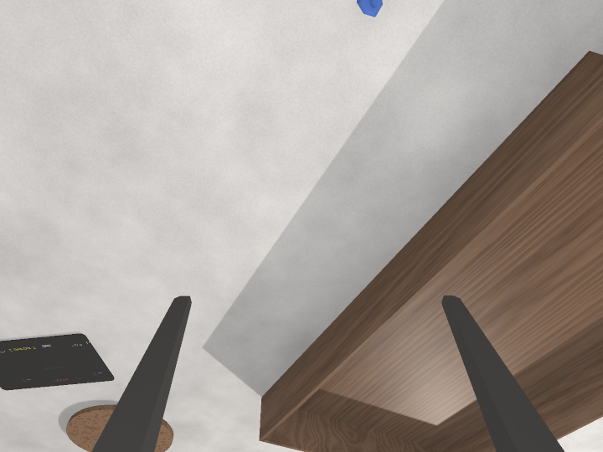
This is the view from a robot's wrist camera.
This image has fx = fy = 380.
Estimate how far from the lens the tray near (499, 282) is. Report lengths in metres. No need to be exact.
Close to 0.23 metres.
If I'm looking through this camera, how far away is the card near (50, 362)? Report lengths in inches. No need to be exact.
Looks like 10 inches.
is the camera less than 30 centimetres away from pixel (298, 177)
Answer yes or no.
yes
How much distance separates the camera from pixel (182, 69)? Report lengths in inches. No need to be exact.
6 inches from the camera.
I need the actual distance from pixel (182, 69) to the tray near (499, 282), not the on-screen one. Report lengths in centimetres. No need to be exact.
About 21 centimetres.
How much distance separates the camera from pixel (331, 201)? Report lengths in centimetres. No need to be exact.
Somewhere near 20 centimetres.
